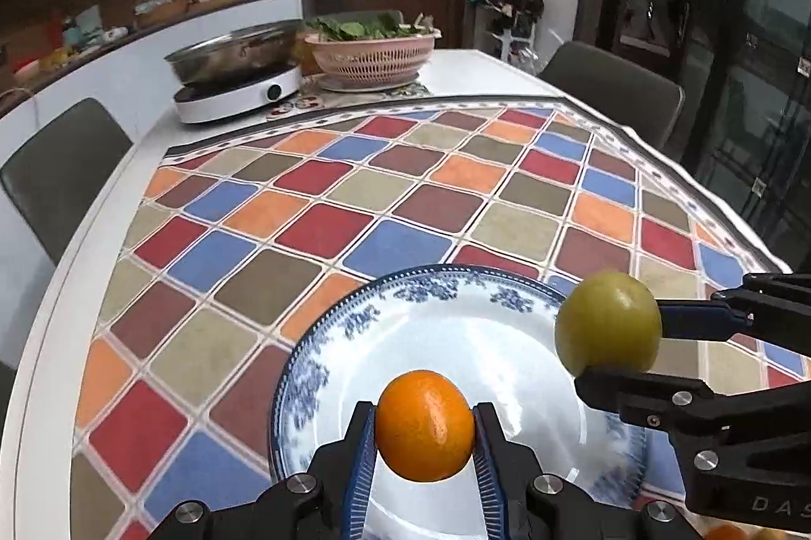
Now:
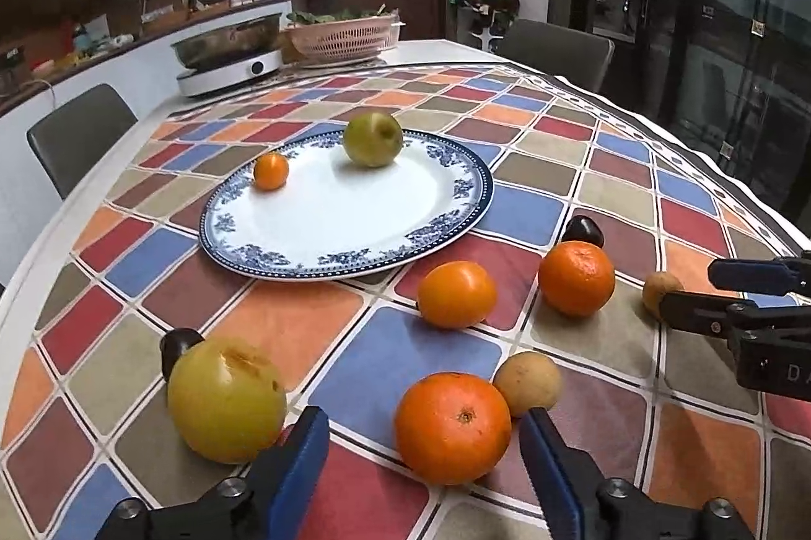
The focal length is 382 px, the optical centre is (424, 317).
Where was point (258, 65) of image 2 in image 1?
[275, 89]
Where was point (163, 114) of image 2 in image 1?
[159, 147]
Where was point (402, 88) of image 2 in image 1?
[467, 148]
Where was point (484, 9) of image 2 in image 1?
[508, 10]
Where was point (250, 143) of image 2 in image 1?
[290, 249]
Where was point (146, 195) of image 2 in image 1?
[157, 335]
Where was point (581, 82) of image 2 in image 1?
[646, 134]
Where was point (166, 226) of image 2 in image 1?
[209, 430]
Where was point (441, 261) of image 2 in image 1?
hidden
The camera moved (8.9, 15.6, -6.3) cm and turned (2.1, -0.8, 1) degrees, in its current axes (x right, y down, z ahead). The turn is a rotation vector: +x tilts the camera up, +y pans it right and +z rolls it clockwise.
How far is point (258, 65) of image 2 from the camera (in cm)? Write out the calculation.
Same point in image 1: (275, 89)
Lens distortion: too large to triangulate
Depth ≈ 59.3 cm
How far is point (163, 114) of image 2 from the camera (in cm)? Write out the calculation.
Same point in image 1: (159, 147)
Lens distortion: too large to triangulate
Depth ≈ 57.6 cm
